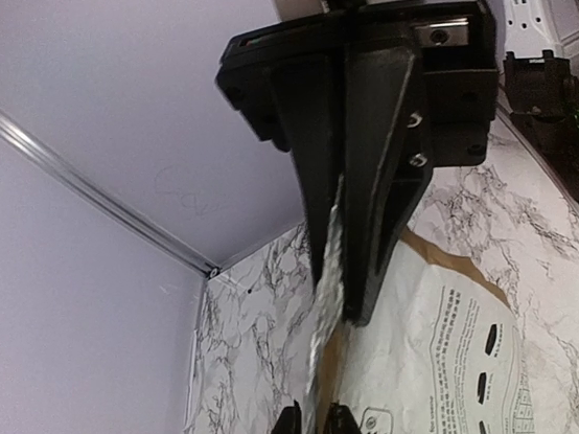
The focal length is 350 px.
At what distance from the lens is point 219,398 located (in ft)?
1.824

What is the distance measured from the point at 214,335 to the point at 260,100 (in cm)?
62.7

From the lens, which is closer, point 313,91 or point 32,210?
point 313,91

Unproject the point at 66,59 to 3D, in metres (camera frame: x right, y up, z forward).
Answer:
(-0.406, 0.288, 0.512)

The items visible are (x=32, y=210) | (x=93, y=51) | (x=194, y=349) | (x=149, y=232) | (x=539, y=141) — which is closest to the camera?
(x=539, y=141)

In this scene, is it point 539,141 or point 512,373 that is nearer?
point 512,373

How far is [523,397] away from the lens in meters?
0.161

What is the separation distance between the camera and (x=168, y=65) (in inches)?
21.19

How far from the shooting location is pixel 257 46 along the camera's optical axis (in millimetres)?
117

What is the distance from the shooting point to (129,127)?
0.617m

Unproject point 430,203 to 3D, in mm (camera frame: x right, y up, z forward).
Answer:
(205, 21, 487)

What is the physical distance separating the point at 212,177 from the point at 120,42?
1.048 ft

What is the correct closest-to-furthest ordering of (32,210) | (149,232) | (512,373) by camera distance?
(512,373)
(32,210)
(149,232)

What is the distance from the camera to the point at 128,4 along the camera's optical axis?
460 millimetres

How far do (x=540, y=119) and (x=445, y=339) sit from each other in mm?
351

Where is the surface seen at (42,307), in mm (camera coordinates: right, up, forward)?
(-443, -153, 510)

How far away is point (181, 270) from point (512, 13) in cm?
81.1

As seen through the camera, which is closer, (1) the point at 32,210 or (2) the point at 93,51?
(2) the point at 93,51

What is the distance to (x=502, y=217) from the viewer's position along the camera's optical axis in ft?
1.280

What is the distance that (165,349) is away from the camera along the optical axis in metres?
0.671

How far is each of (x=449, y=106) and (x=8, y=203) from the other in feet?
2.424

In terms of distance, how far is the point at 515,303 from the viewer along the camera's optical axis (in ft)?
1.049

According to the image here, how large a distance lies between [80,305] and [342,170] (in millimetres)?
654
